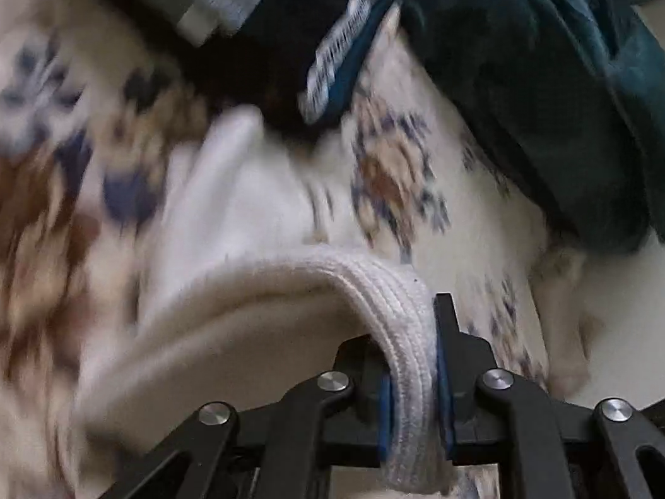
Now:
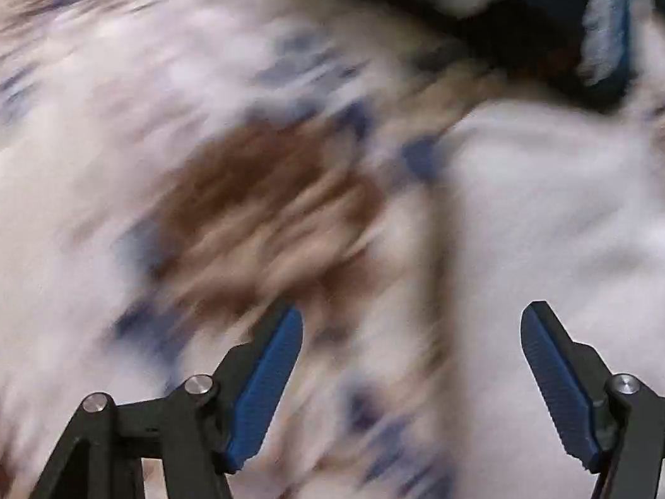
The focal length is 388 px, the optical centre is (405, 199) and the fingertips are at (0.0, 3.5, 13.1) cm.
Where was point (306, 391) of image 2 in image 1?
[53, 424]
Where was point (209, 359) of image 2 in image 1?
out of view
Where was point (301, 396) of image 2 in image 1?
[51, 428]
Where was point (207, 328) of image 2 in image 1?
out of view
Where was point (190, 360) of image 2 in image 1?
out of view
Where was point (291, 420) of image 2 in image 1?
[52, 449]
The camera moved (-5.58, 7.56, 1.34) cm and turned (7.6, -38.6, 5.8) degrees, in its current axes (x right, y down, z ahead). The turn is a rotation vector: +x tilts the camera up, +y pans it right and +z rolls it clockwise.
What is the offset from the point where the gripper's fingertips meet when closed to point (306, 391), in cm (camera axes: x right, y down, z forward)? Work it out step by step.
In image 1: (53, 424)
Lens distortion: too large to triangulate
Depth ≈ 19.6 cm
Right of the camera ≈ -5.6 cm
Down from the camera ≈ 10.9 cm
Offset = (right, down, depth) - fingertips = (-5.6, 10.9, 19.6) - (0.0, 3.5, 13.1) = (-5.6, 7.4, 6.5) cm
Between the fingers? no
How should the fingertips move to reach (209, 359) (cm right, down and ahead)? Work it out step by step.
In image 1: out of view, so can't triangulate
Depth ≈ 18.8 cm
Right of the camera ≈ -11.2 cm
Down from the camera ≈ 9.2 cm
Offset = (right, down, depth) - fingertips = (-11.2, 9.2, 18.8) - (0.0, 3.5, 13.1) = (-11.2, 5.7, 5.7) cm
Between the fingers? no
